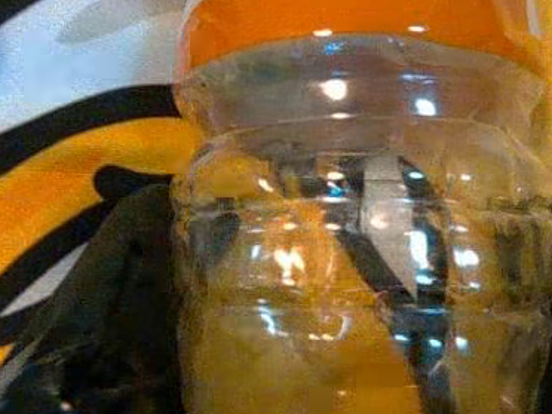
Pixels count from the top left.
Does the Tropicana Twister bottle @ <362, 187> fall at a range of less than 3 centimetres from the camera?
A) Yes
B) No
B
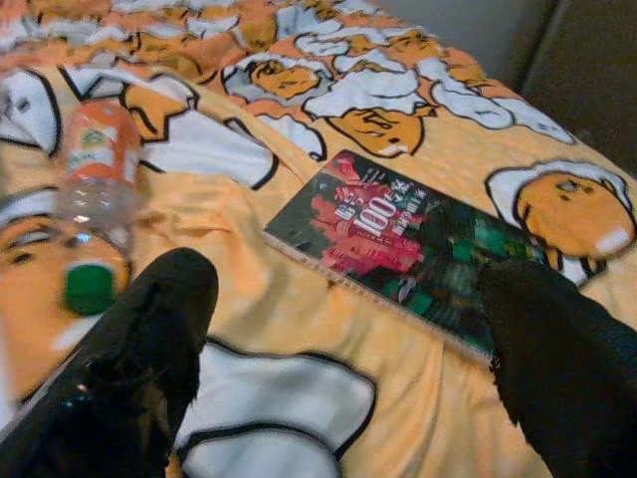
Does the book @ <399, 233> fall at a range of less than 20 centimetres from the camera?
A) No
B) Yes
A
